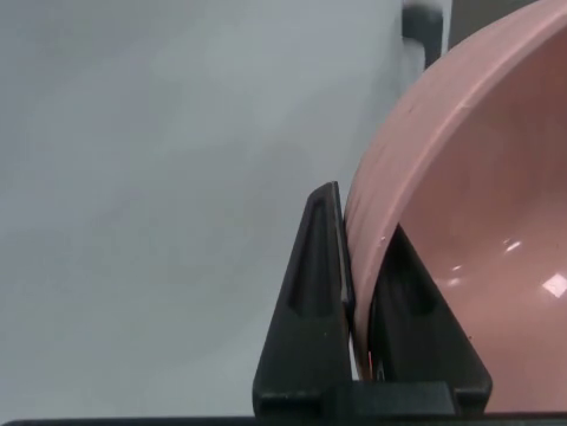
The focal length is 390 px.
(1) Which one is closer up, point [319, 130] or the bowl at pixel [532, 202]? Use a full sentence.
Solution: Looking at point [319, 130] and the bowl at pixel [532, 202], the camera sits closer to the bowl at pixel [532, 202].
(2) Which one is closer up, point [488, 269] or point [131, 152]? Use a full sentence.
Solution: Looking at point [488, 269] and point [131, 152], the camera sits closer to point [488, 269].
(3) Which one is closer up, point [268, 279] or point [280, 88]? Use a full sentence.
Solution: Looking at point [268, 279] and point [280, 88], the camera sits closer to point [280, 88].
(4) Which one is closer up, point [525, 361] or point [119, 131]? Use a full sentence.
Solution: Looking at point [525, 361] and point [119, 131], the camera sits closer to point [525, 361].
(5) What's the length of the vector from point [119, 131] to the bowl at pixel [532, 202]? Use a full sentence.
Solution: The straight-line distance between point [119, 131] and the bowl at pixel [532, 202] is 6.8 inches.
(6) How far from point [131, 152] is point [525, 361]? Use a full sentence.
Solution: A string stretched from point [525, 361] to point [131, 152] would measure 7.4 inches.
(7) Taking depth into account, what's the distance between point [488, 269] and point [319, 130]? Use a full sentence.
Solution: The actual distance between point [488, 269] and point [319, 130] is close to 5.2 inches.
